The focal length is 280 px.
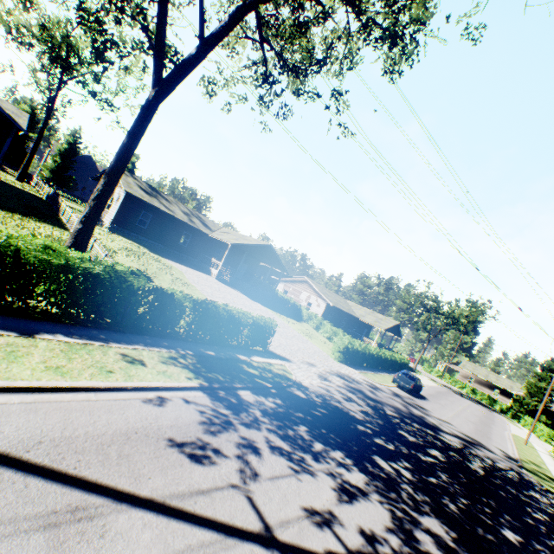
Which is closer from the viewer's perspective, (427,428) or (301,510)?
(301,510)

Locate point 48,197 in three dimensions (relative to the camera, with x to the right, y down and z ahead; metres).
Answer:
(-22.94, -7.97, 27.86)

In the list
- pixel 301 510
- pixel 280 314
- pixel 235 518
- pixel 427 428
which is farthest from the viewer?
pixel 280 314

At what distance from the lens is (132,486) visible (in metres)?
4.45

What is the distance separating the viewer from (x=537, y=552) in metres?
8.27

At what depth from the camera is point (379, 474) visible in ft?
27.8

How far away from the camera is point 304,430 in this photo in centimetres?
898

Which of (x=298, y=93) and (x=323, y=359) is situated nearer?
(x=298, y=93)

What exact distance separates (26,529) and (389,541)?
6.52m

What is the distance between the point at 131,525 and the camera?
3881 mm

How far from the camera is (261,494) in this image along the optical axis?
5531 millimetres

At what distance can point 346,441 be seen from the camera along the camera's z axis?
31.7ft

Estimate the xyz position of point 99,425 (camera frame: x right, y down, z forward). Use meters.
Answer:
(-3.44, 2.87, 5.35)

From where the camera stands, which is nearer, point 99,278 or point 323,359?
point 99,278

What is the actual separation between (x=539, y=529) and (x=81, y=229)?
775 inches

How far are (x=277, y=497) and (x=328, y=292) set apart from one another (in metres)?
41.1

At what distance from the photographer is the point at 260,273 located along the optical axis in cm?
5000

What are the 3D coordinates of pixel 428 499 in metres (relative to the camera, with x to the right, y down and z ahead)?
(4.58, 6.72, 8.35)

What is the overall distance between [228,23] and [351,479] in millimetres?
15418

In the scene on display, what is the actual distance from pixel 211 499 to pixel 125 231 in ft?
91.6

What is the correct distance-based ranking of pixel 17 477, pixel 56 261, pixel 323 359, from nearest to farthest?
pixel 17 477
pixel 56 261
pixel 323 359

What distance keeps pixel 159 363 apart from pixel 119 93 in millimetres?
43582

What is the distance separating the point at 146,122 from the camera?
403 inches
